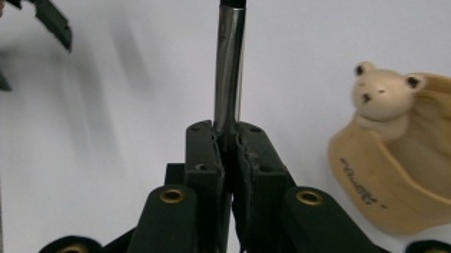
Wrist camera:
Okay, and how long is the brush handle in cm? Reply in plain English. 4.0 cm end to end.
